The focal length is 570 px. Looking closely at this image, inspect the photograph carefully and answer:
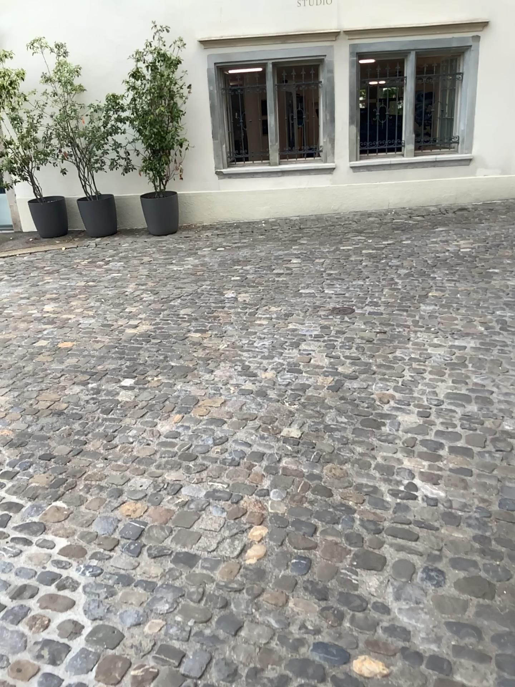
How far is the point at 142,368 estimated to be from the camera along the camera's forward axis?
3785 mm

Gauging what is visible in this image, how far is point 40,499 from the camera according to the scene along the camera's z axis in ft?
8.33

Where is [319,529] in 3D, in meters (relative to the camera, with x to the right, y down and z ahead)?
(0.25, 0.75, 2.23)

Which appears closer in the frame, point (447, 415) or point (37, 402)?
point (447, 415)

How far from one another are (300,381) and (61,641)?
1.95 m

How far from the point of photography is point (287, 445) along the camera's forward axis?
279 cm

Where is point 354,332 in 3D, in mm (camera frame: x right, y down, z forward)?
(691, -22, 4020)

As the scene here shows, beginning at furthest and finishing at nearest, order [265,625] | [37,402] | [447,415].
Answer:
[37,402], [447,415], [265,625]

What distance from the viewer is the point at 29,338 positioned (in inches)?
178

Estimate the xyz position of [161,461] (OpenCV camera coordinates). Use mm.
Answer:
(-459, 604, 2736)

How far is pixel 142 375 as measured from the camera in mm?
3666

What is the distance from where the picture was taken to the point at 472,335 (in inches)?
151

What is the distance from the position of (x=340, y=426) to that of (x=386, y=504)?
62cm

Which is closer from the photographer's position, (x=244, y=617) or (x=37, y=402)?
(x=244, y=617)

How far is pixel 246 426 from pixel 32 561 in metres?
1.20

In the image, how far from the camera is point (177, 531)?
2.26 m

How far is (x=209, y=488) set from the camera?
251 cm

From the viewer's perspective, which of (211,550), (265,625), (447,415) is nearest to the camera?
(265,625)

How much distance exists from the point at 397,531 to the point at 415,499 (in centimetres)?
22

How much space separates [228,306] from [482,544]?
10.1 feet

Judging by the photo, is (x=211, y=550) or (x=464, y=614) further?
(x=211, y=550)

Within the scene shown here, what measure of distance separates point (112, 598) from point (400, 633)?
0.96 m

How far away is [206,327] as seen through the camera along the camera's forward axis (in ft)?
14.4
